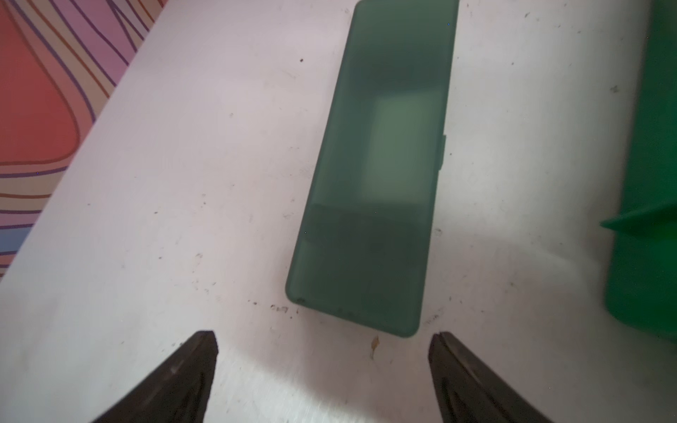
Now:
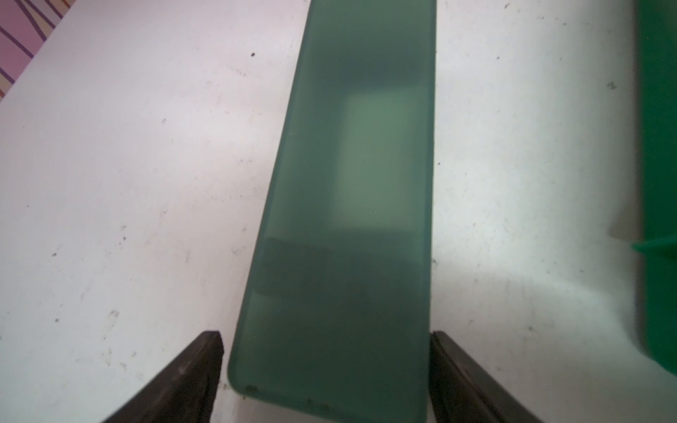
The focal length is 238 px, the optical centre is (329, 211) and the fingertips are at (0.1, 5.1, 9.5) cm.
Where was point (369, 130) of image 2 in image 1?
[393, 126]
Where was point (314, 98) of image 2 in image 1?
[351, 99]
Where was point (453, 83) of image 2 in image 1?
[469, 85]
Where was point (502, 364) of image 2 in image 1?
[486, 308]
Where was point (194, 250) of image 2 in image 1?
[255, 214]
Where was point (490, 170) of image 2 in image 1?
[493, 161]
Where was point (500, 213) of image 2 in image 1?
[498, 196]
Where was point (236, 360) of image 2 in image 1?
[291, 282]
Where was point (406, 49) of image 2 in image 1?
[429, 58]
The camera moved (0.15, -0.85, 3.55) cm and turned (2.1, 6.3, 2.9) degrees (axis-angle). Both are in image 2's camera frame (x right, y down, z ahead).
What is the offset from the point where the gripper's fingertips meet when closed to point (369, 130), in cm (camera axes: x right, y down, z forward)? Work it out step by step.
In image 1: (393, 126)
Lens distortion: small
Without the rotation = (393, 126) rotated by (-2.1, -6.3, -2.9) degrees = (361, 135)
Shift in x = 361 - 369 = -8 px, too small to triangulate
Depth ≈ 12.1 cm
Right of the camera ≈ 2.0 cm
Down from the camera ≈ -3.9 cm
From the fingertips = (right, down, depth) - fingertips = (2.0, -3.9, 12.1) - (0.1, 5.1, 9.5) = (1.9, -9.0, 2.6) cm
Between the fingers? no
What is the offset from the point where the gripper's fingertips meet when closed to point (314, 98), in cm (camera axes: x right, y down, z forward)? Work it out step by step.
In image 1: (351, 99)
Lens distortion: small, but non-square pixels can throw off triangulation
Depth ≈ 13.2 cm
Right of the camera ≈ -0.8 cm
Down from the camera ≈ -5.9 cm
From the fingertips = (right, down, depth) - fingertips = (-0.8, -5.9, 13.2) - (0.1, 5.1, 9.5) = (-0.9, -11.0, 3.7) cm
Between the fingers? no
